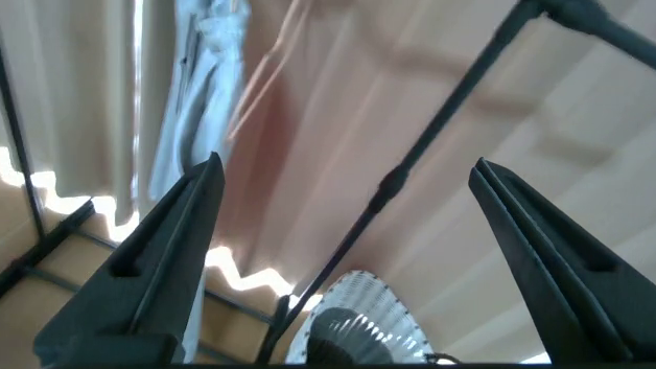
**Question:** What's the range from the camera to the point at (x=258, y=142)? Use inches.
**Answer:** Approximately 36.2 in.

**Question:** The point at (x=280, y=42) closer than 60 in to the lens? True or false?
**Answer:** true

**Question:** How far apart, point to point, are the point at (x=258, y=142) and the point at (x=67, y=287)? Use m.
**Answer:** 0.679 m

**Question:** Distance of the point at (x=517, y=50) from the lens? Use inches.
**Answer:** The camera is 25.4 in from the point at (x=517, y=50).

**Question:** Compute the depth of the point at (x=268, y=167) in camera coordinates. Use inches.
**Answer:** Roughly 38.3 in from the viewpoint.

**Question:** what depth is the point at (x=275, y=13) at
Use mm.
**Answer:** About 675 mm from the camera.

